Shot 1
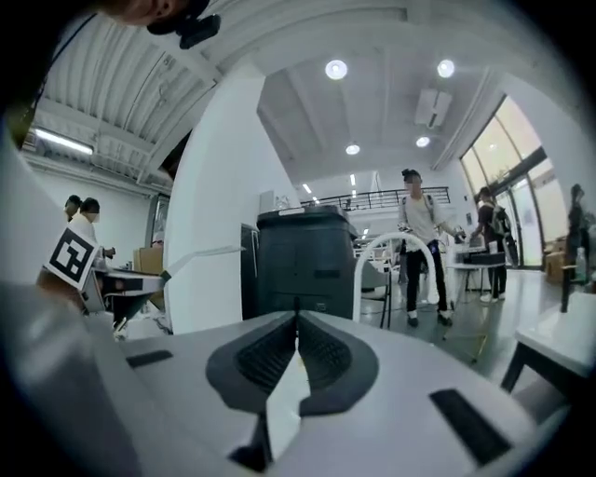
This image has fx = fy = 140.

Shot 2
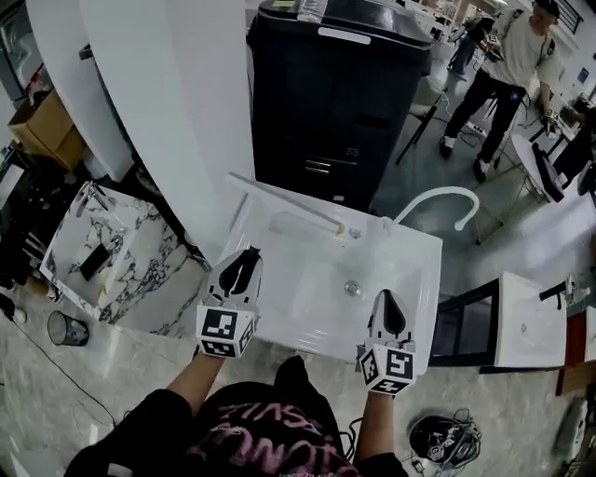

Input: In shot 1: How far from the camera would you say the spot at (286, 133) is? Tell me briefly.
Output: 4.3 m or so.
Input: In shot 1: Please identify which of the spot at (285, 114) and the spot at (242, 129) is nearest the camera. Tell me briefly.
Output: The spot at (242, 129).
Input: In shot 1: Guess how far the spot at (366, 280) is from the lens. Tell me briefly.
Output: Somewhere near 1.1 m.
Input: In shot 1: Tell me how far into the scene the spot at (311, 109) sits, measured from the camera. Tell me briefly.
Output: Somewhere near 3.3 m.
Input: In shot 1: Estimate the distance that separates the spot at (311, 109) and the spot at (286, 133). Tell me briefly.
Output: It comes to 1.3 m.
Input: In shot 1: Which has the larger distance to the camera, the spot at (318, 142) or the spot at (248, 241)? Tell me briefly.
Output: The spot at (318, 142) is the more distant one.
